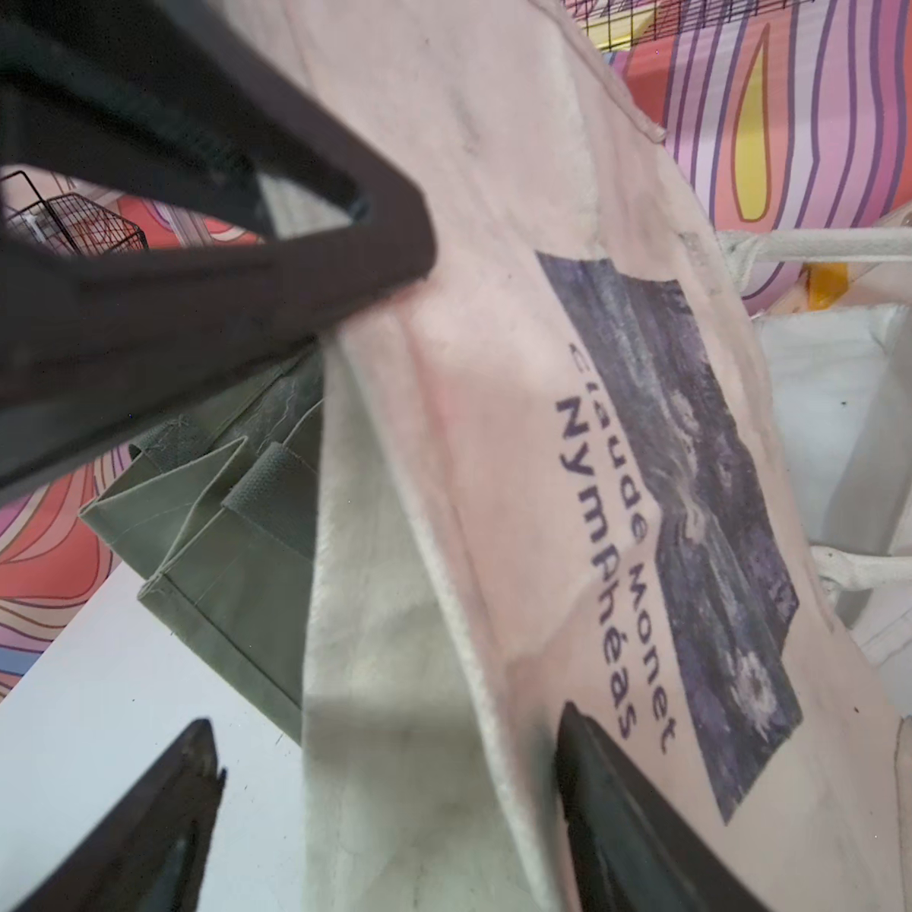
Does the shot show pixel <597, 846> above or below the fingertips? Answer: Below.
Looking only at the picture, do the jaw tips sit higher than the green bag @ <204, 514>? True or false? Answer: False.
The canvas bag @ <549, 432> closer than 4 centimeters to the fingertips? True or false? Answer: False.
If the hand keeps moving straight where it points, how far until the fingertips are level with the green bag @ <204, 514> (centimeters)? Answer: 16.5
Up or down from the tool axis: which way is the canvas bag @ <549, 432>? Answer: up
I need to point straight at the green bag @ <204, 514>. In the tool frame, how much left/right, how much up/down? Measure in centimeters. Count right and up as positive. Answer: [-10.3, -5.8]
